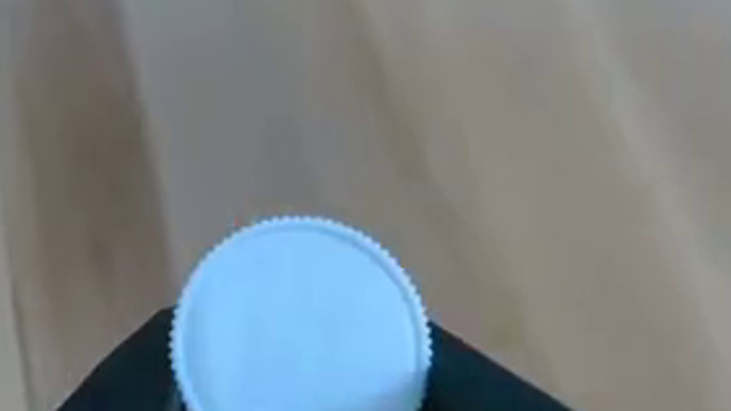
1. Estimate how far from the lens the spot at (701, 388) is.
231mm
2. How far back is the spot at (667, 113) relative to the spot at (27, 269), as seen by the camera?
48mm
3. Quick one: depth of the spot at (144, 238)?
220mm
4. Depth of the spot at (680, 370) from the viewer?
231mm
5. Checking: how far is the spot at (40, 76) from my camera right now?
232mm
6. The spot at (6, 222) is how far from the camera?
215mm
